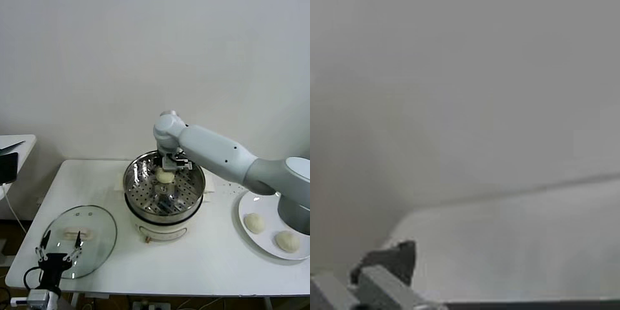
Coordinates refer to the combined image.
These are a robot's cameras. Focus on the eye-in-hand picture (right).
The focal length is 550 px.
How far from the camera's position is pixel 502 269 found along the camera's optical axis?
524mm

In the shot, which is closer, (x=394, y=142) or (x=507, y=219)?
(x=507, y=219)

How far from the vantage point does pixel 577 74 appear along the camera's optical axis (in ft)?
2.21

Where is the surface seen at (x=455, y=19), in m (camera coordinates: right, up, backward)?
(-0.011, 0.169, -0.679)

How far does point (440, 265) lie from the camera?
56.3 cm

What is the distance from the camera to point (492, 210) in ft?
2.23

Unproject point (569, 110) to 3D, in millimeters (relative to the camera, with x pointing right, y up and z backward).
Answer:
(132, 56, -687)

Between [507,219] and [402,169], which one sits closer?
[507,219]

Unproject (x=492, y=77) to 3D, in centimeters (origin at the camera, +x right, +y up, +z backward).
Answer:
(3.6, 9.8, -69.1)

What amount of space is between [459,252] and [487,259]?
4.3cm

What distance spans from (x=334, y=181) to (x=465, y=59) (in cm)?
25.1

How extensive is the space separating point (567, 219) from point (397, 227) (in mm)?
225

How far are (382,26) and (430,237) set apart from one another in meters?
0.27

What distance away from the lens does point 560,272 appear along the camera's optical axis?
0.49 meters

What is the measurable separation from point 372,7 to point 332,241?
33.1 cm

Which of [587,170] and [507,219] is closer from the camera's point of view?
[507,219]

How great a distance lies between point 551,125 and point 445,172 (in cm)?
15.3

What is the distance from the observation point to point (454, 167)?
2.410ft

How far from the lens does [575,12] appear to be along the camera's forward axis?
652 millimetres

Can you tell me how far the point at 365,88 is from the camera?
72.4 centimetres

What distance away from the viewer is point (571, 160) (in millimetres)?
705
